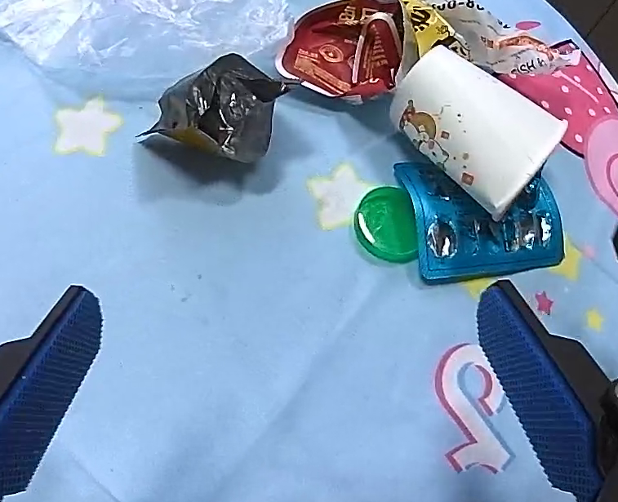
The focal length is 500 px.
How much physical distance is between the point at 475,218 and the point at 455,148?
0.040m

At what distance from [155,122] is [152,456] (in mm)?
162

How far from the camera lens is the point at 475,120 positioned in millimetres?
223

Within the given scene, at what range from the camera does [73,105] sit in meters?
0.235

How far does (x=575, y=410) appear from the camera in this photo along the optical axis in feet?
0.244

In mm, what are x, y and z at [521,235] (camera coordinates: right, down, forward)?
(113, -5, 253)

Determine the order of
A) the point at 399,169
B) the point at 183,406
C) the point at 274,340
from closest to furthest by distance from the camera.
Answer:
the point at 183,406 → the point at 274,340 → the point at 399,169

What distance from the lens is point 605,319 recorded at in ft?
0.839

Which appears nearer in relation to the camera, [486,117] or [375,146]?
[486,117]

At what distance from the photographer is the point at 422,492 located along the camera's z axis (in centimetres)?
19.9

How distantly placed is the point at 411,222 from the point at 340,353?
0.244ft

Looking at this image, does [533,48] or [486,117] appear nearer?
[486,117]

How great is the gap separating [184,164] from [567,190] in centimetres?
23.3

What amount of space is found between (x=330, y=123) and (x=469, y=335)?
0.135 meters

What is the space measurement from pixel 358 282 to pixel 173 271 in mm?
84

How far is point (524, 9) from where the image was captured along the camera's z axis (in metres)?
0.366

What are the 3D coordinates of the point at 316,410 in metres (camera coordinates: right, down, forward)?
(0.003, 0.068, 0.205)

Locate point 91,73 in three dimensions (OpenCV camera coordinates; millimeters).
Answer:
(-121, -94, 245)

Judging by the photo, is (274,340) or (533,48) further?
(533,48)

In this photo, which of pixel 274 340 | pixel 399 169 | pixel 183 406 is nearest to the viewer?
pixel 183 406

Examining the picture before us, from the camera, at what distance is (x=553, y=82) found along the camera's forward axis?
0.331 metres

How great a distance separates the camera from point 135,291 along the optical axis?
20.7 centimetres

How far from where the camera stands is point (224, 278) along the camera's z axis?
22.0 cm
